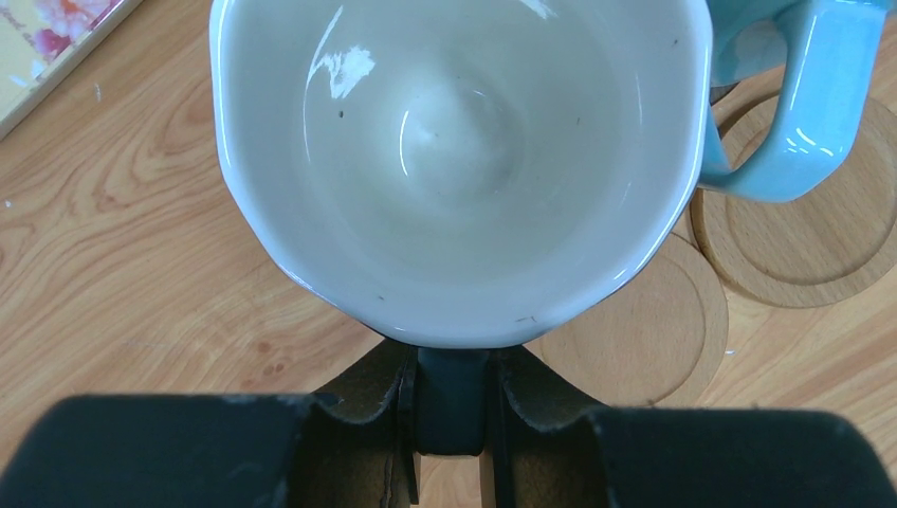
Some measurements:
| the pale wooden coaster at (805,251) forward offset from the jaw tips along the gripper's pointing direction | 4.1 cm |
| jaw tip to the light blue mug at (817,36) distance | 11.1 cm |
| gripper lateral delta to the pale wooden coaster at (805,251) | 14.6 cm to the right |
